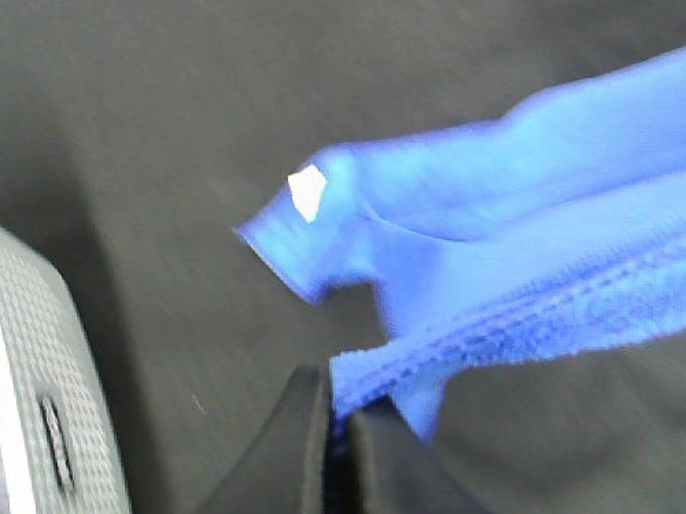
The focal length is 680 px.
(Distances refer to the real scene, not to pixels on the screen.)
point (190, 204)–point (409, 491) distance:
48 cm.
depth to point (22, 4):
62 cm.
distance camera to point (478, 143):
51 cm.
